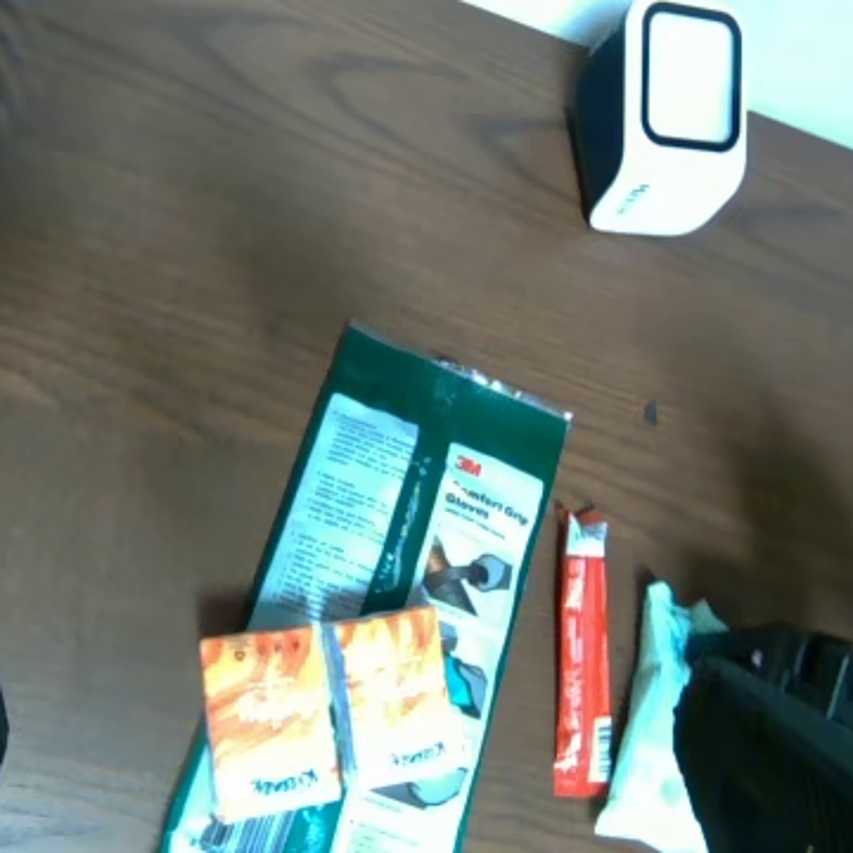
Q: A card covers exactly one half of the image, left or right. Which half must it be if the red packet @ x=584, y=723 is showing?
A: left
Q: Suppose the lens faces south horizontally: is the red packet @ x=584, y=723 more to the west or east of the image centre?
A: west
